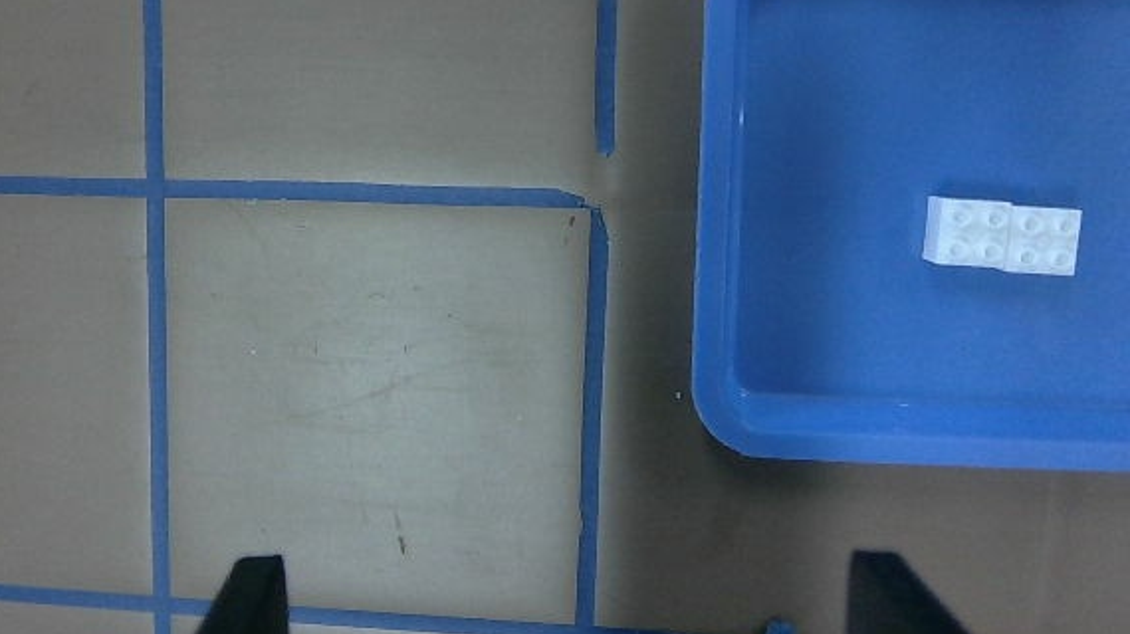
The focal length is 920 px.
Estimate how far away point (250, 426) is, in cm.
51.4
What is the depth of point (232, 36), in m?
0.491
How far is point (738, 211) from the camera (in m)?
0.473
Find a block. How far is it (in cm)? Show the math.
Pixel: (968, 230)
Opposite edges: (965, 264), (969, 201)
Apparent size = √((969 − 965)² + (264 − 201)²) = 63 px
True size ≈ 3.1 cm
Distance from the camera = focal length × true size / apparent size = 920 × 3.1 / 63 = 45.3 cm
